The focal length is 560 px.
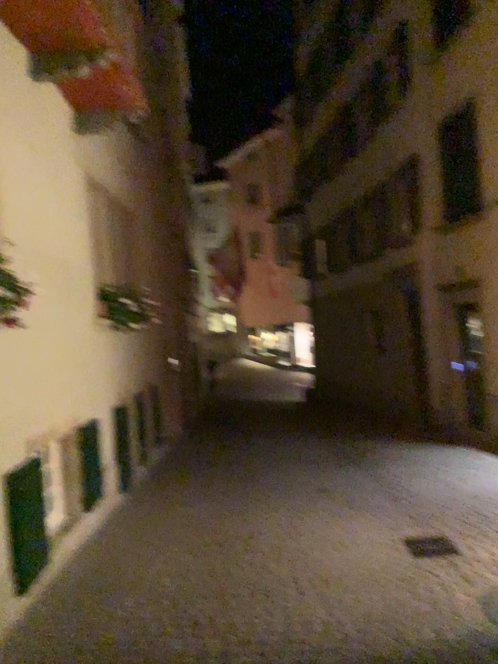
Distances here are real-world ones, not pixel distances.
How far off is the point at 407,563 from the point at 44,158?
4.31 meters

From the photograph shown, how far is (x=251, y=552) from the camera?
4824 millimetres

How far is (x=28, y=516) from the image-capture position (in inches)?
144

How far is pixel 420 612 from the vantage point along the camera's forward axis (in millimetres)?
3586

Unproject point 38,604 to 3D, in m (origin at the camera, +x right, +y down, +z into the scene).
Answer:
(-1.48, 1.99, 3.94)

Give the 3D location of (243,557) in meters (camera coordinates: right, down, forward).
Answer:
(-0.03, 1.98, 4.71)

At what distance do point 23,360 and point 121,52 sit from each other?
2605 mm

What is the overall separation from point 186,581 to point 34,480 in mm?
1435

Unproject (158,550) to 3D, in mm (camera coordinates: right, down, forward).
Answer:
(-807, 2027, 4996)

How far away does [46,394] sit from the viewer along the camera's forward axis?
4309mm

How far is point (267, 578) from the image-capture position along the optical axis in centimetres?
424

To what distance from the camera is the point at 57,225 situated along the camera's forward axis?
14.9ft

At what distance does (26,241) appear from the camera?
157 inches

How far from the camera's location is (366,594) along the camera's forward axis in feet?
12.8

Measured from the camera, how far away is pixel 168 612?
373 centimetres
